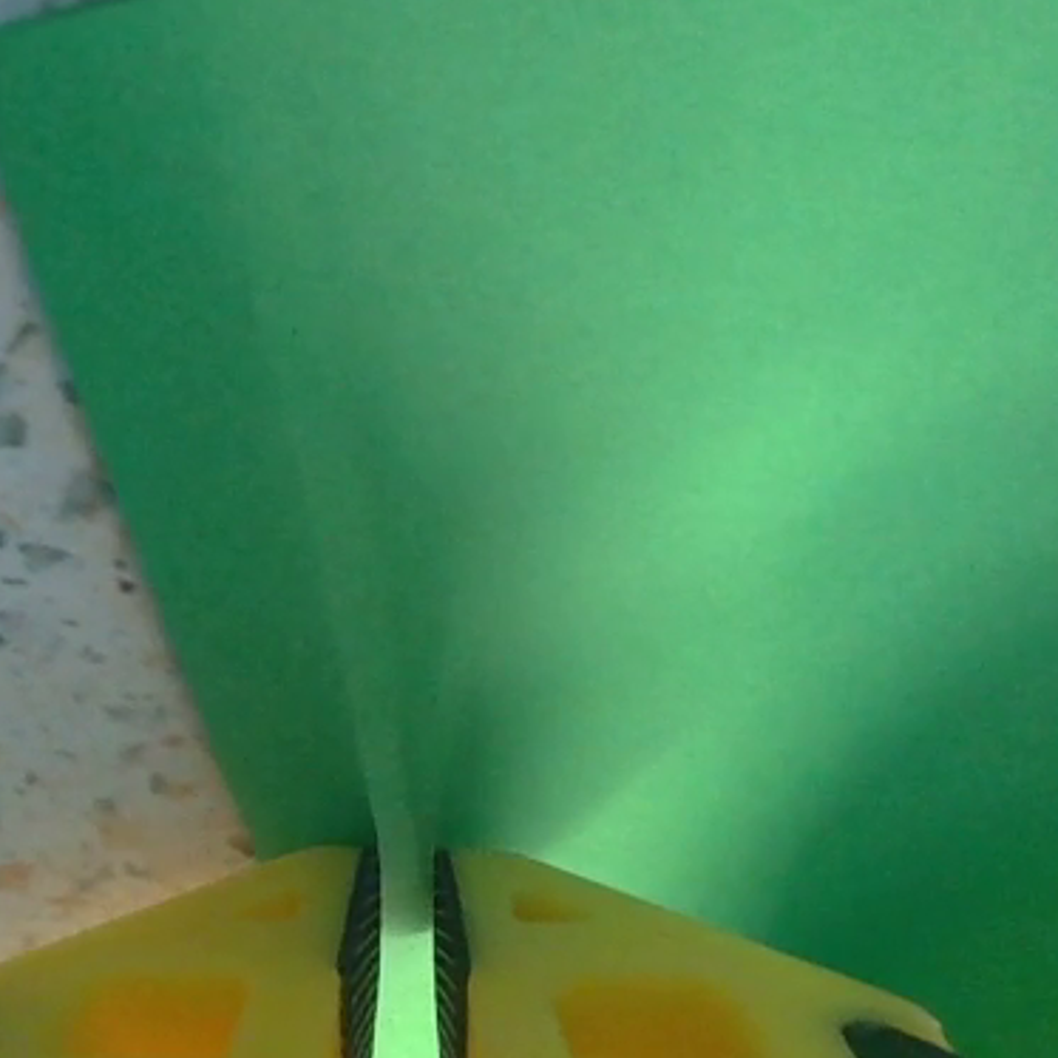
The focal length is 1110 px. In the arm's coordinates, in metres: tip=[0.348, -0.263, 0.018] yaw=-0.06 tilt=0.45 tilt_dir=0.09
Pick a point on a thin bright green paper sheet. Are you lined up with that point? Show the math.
Thin bright green paper sheet: pixel (582, 290)
Spot straight below the gripper: (401, 892)
Gap right in the image ≈ 0.014 m
Gap up in the image ≈ 0.051 m
Image right, in the arm's axes = (cos(yaw), sin(yaw)) = (cos(-0.06), sin(-0.06)) = (0.998, -0.060)
Image up, in the arm's axes = (-sin(yaw), cos(yaw)) = (0.060, 0.998)
Move = gap right × image right + gap up × image up = 0.014 × (0.998, -0.060) + 0.051 × (0.060, 0.998) = (0.017, 0.050) m
New position = tip + move = (0.348, -0.263) + (0.017, 0.050) = (0.365, -0.213) m
Distance to move = √(0.017² + 0.050²) = 0.053 m
Lined up (within 0.02 m)? 0.053 ≥ 0.02, so no
